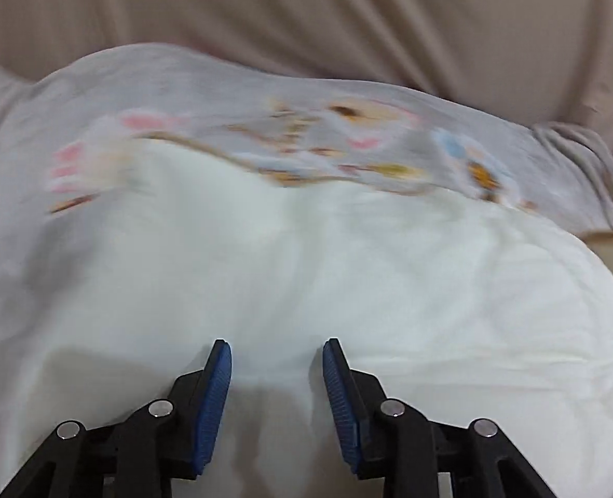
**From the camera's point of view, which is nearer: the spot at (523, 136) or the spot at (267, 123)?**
The spot at (267, 123)

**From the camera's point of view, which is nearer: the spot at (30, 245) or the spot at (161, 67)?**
The spot at (30, 245)

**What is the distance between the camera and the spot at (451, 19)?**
~420 millimetres

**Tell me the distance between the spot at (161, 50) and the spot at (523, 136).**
~758 millimetres

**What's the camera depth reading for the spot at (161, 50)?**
~414 millimetres

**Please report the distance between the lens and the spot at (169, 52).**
~419 millimetres

